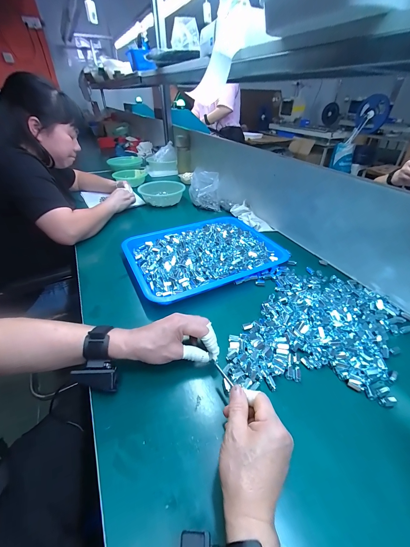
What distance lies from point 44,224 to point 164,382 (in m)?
0.551

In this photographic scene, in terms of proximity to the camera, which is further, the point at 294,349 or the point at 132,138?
the point at 132,138

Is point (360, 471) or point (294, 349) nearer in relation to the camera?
point (360, 471)

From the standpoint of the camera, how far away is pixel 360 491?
10.64 inches

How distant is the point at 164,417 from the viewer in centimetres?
33.7

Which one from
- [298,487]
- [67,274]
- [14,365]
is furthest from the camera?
[67,274]

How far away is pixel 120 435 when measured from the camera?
31.9cm

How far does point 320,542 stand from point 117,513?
0.215 m

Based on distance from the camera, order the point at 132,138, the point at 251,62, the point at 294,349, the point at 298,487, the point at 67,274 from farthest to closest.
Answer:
the point at 132,138, the point at 67,274, the point at 251,62, the point at 294,349, the point at 298,487

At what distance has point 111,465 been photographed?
0.296 metres

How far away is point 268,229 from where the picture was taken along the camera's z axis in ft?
2.613

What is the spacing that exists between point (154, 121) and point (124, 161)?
533 mm

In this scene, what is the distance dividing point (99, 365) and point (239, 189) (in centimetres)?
76.9

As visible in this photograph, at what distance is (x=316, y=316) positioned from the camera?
44.9 centimetres

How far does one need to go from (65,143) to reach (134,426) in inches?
34.74

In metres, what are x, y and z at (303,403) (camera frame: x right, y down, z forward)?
(0.148, 0.196, 0.355)

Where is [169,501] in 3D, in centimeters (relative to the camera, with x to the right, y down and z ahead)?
(-4.0, 25.8, 26.6)

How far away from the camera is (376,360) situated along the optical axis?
1.272 ft

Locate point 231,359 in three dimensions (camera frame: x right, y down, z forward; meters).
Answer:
(0.044, 0.146, 0.401)

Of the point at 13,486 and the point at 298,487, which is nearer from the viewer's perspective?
the point at 298,487

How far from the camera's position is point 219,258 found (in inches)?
24.43

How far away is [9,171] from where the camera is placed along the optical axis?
2.122 feet

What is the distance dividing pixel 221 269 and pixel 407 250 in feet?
1.302
